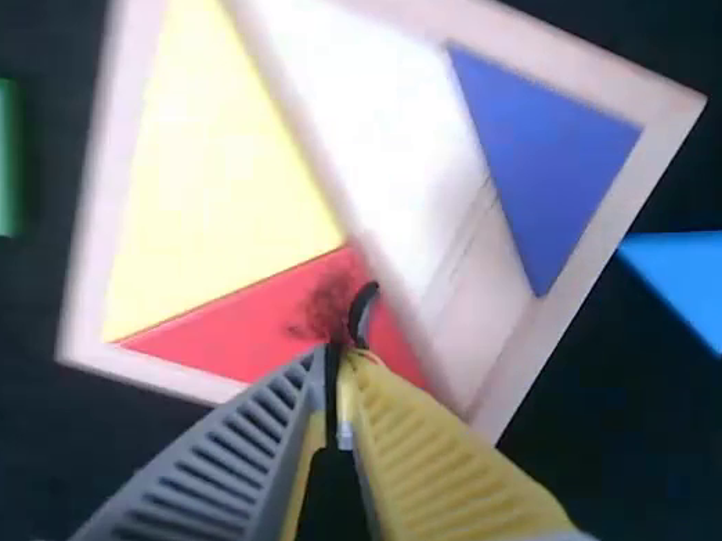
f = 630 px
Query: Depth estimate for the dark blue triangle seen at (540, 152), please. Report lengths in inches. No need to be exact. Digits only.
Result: 6
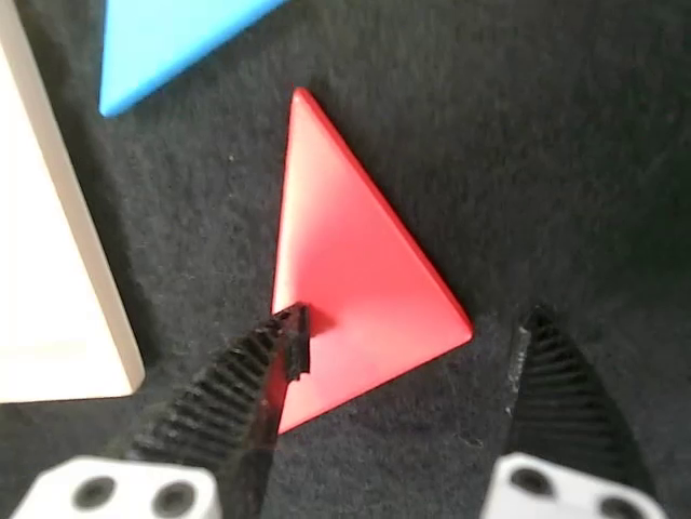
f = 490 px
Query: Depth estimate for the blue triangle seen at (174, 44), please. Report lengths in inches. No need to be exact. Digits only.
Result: 4
